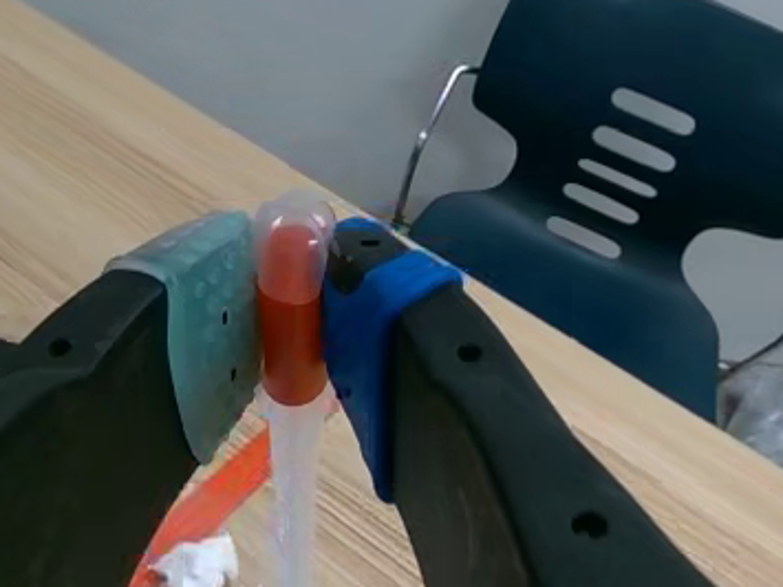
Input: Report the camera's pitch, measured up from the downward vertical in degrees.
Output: roughly 52°
